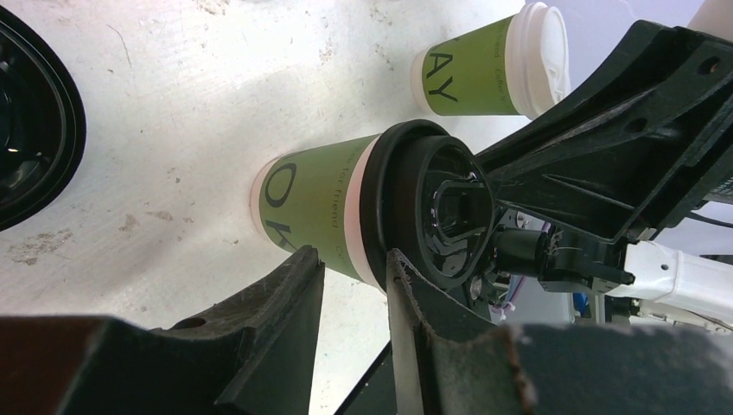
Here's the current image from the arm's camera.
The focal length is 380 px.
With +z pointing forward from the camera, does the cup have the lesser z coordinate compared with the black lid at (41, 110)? no
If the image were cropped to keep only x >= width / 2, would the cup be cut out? no
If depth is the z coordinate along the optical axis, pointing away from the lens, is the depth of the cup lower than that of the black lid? no
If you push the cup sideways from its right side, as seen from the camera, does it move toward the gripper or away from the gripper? toward the gripper
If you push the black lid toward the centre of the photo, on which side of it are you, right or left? left
